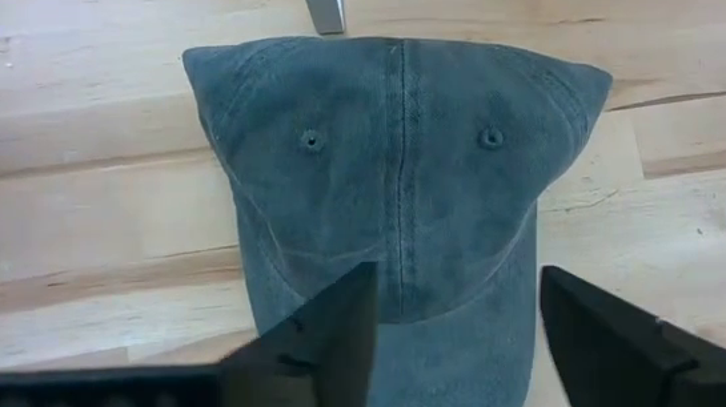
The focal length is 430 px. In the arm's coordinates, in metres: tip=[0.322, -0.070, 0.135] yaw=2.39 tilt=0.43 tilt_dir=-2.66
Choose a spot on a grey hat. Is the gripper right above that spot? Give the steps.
Grey hat: at (396, 142)
Where the gripper would land: (429, 265)
Error right in the image ≈ -0.014 m
Error up in the image ≈ 0.043 m
Image right, in the arm's axes = (cos(yaw), sin(yaw)) = (cos(2.39), sin(2.39)) = (-0.731, 0.683)
Image up, in the arm's axes = (-sin(yaw), cos(yaw)) = (-0.683, -0.731)
Move = error right · image right + error up · image up = -0.014 · (-0.731, 0.683) + 0.043 · (-0.683, -0.731) = (-0.019, -0.041) m
New position = tip + move = (0.322, -0.070) + (-0.019, -0.041) = (0.303, -0.111) m
Length of the move = √((-0.019)² + (-0.041)²) = 0.045 m
Lined up (within 0.02 m)? 0.045 ≥ 0.02, so no
